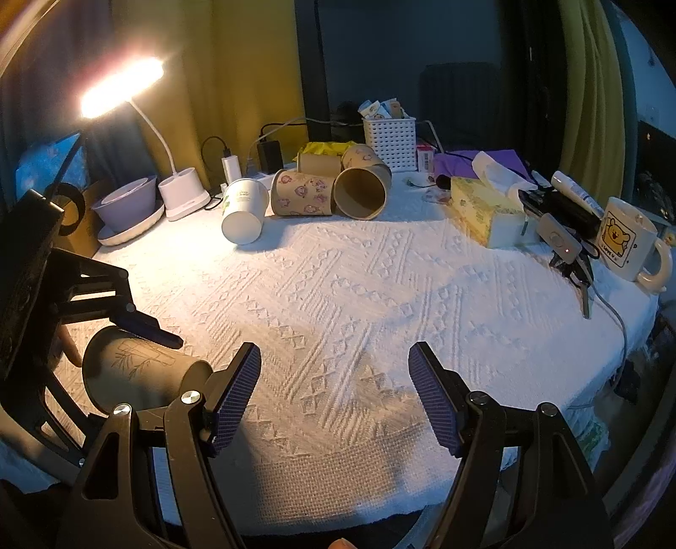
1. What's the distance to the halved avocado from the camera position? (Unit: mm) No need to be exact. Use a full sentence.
I can't tell, because I don't see any halved avocado.
2. For this image, is the tissue box less than 100mm away from the camera?
No
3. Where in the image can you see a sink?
This photo doesn't show any sink.
4. Which of the surface at (497,224) and the bowl is at the greater distance from the camera? Tell me briefly.
Probably the bowl.
5. Estimate the distance from the camera to the surface at (431,166). (Unit: mm) No need to be exact. Tell me briefly.
The camera is 472mm from the surface at (431,166).
